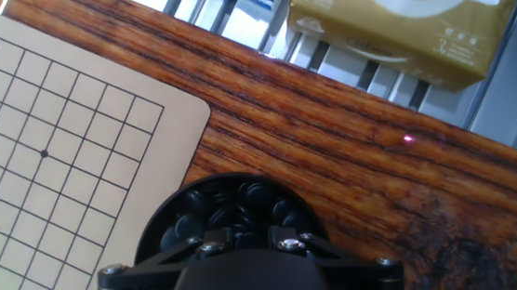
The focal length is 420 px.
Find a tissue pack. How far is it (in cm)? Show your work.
Location: (424, 30)
Opposite edges: (288, 23), (507, 23)
Size in pixels = 507 − 288 = 219 px
Physical size ≈ 13.6 cm
Distance from the camera = focal length × physical size / size in pixels = 420 × 13.6 / 219 = 26.1 cm
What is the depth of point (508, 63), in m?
0.312
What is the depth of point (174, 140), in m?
0.318
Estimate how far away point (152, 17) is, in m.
0.325
